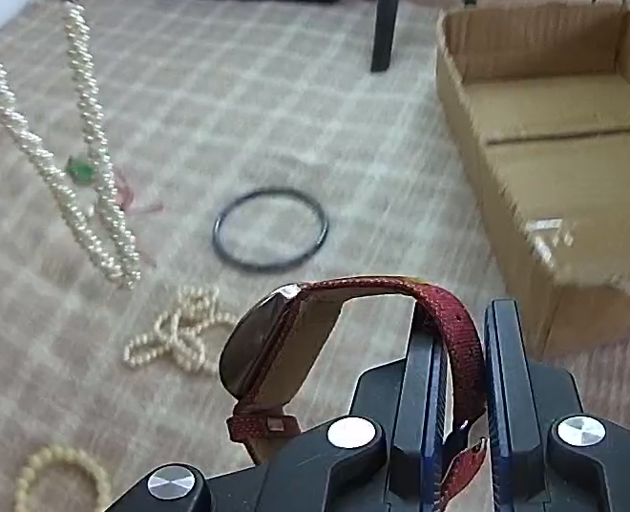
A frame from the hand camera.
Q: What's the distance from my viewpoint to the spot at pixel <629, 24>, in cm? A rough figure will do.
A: 39
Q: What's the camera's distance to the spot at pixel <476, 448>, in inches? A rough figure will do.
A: 4
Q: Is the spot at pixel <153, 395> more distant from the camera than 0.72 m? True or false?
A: False.
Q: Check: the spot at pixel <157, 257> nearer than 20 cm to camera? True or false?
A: False.
